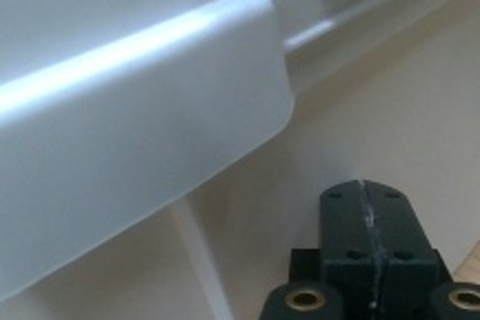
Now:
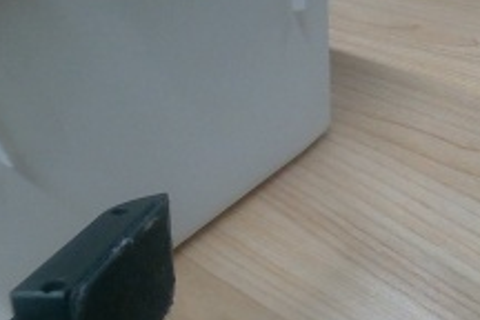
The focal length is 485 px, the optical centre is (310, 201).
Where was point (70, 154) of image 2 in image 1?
hidden
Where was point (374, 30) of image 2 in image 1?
out of view
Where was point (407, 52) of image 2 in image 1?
out of view
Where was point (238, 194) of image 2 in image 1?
hidden
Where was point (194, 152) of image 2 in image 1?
hidden
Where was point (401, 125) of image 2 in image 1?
out of view
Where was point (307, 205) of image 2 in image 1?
out of view
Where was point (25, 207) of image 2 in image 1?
out of view
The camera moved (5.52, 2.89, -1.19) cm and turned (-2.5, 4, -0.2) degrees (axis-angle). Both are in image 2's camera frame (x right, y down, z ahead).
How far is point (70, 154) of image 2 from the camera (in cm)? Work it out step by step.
Same point in image 1: hidden, so can't triangulate
Depth by eye: about 12.4 cm
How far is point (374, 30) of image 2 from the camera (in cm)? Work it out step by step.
Same point in image 1: out of view, so can't triangulate
Depth by eye: about 30.9 cm
